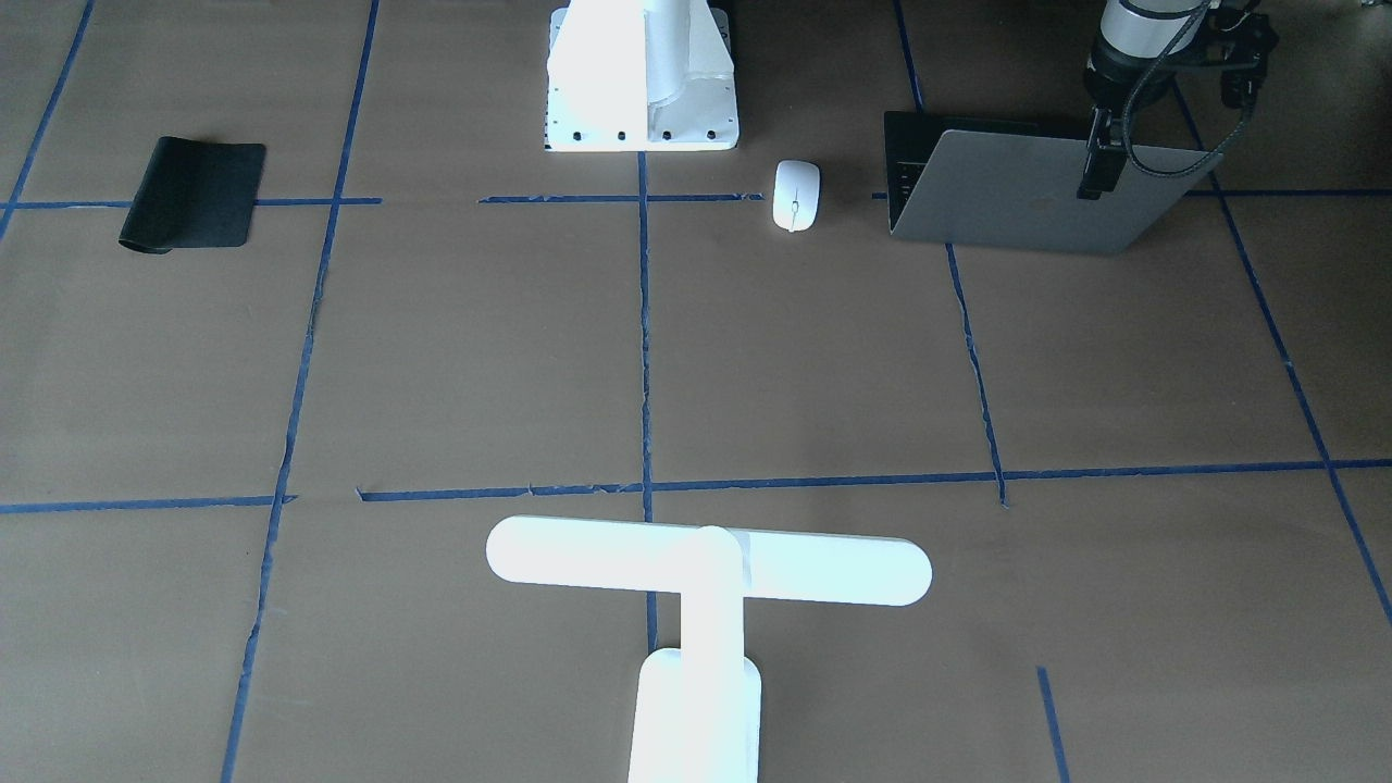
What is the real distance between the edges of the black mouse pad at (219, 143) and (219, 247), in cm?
16.1
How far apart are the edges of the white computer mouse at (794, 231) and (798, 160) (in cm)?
10.9
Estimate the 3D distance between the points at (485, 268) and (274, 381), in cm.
27.6
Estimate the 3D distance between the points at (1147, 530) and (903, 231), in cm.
45.4
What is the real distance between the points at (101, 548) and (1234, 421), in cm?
127.5
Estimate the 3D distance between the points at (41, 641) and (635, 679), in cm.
59.3
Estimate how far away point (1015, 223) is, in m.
0.92
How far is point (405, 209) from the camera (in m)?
0.97
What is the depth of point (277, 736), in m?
0.72
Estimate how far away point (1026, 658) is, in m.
0.78
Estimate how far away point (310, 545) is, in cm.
79.3
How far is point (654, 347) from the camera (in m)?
0.91
